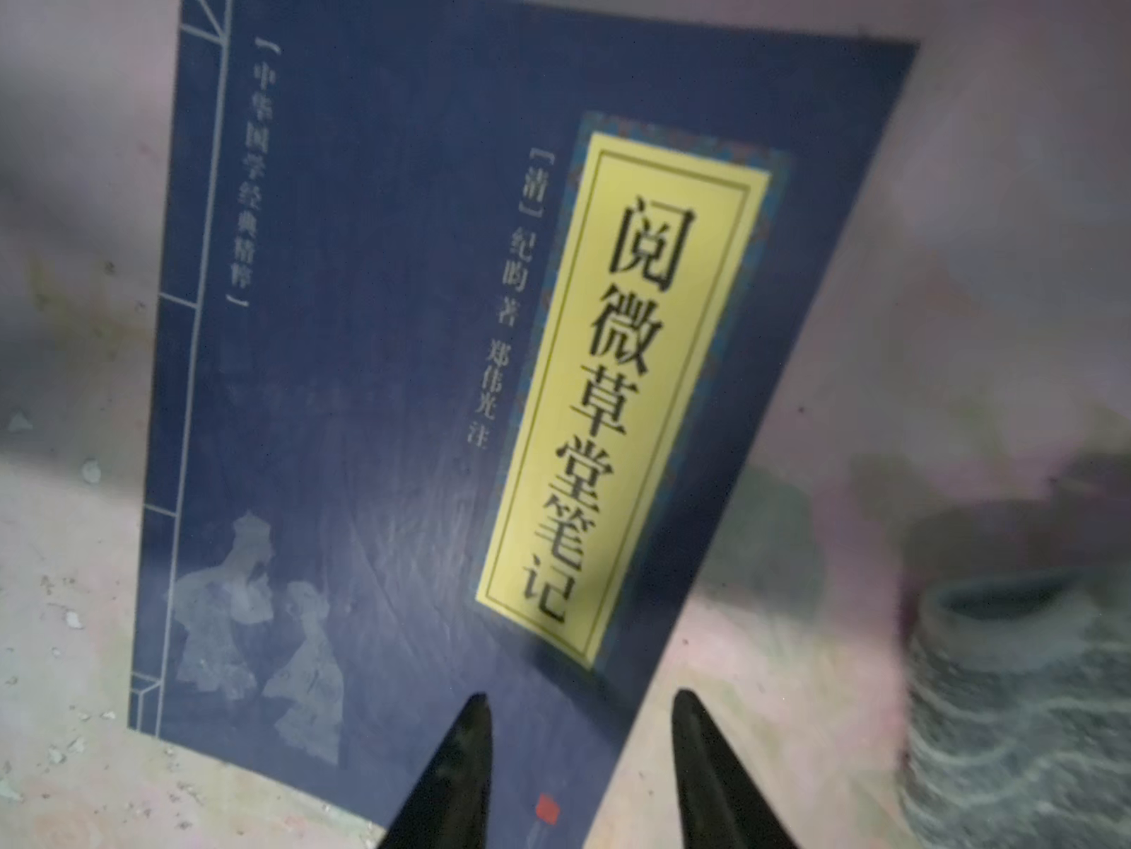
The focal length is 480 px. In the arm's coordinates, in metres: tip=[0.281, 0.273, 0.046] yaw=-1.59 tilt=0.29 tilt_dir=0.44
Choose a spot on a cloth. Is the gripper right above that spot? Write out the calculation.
Cloth: pixel (1062, 698)
Where the gripper would land: (597, 617)
Gap right in the picture ≈ 0.108 m
Gap up in the picture ≈ -0.010 m
Picture right, in the arm's axes = (cos(yaw), sin(yaw)) = (cos(-1.59), sin(-1.59)) = (-0.019, -1.000)
Picture up, in the arm's axes = (-sin(yaw), cos(yaw)) = (1.000, -0.019)
Move = gap right * picture right + gap up * picture up = 0.108 * (-0.019, -1.000) + (-0.010) * (1.000, -0.019) = (-0.012, -0.108) m
Goal = tip + move = (0.281, 0.273) + (-0.012, -0.108) = (0.269, 0.165) m
Length of the move = sqrt((-0.012)^2 + (-0.108)^2) = 0.109 m
Lined up (within 0.02 m)? 0.109 >= 0.02, so no
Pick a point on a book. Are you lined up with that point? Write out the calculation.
Book: pixel (362, 330)
Where the gripper would land: (597, 617)
Gap right in the picture ≈ -0.056 m
Gap up in the picture ≈ 0.068 m
Picture right, in the arm's axes = (cos(yaw), sin(yaw)) = (cos(-1.59), sin(-1.59)) = (-0.019, -1.000)
Picture up, in the arm's axes = (-sin(yaw), cos(yaw)) = (1.000, -0.019)
Move = gap right * picture right + gap up * picture up = -0.056 * (-0.019, -1.000) + 0.068 * (1.000, -0.019) = (0.069, 0.055) m
Goal = tip + move = (0.281, 0.273) + (0.069, 0.055) = (0.350, 0.328) m
Length of the move = sqrt(0.069^2 + 0.055^2) = 0.088 m
Lined up (within 0.02 m)? 0.088 >= 0.02, so no
